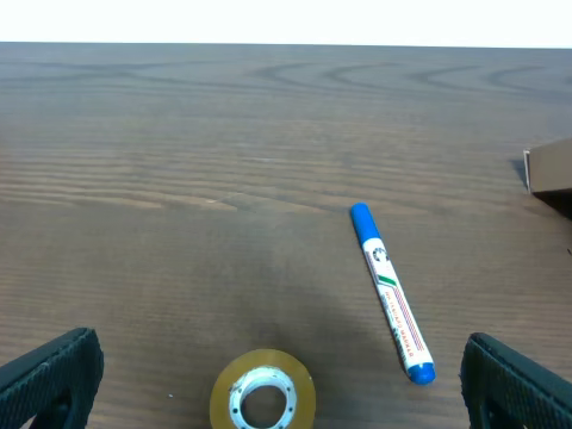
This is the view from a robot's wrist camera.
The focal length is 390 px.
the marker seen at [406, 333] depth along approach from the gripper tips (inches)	4.2
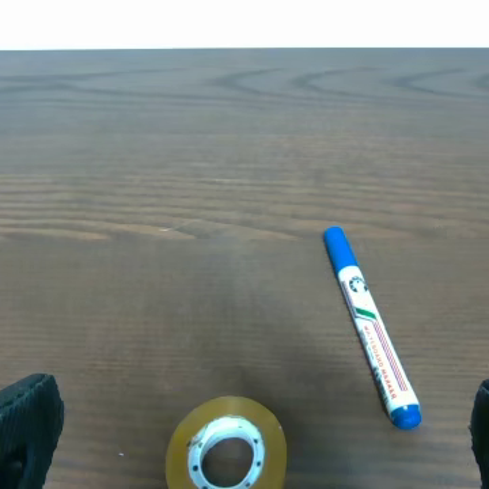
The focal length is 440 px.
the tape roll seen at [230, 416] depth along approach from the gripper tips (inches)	3.4
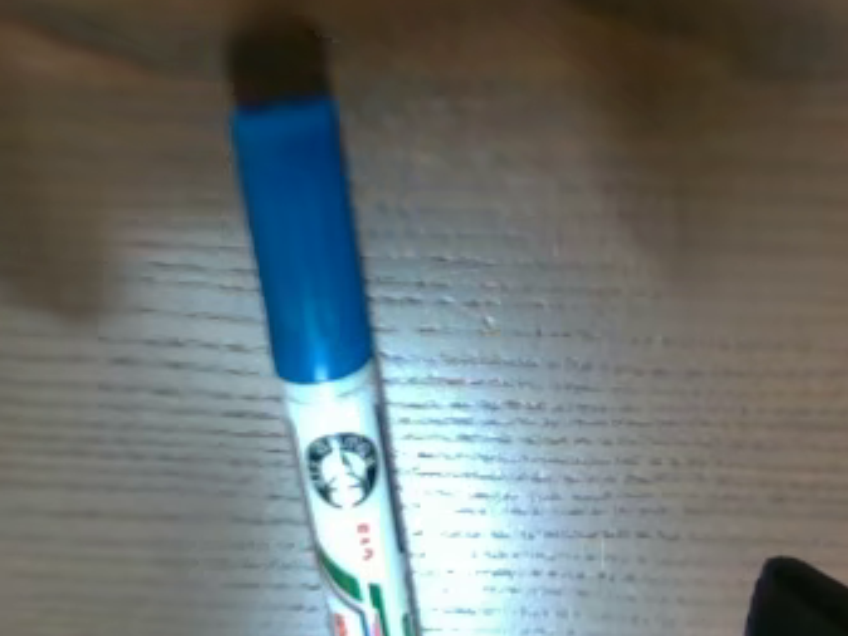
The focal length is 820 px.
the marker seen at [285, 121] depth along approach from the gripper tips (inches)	1.3
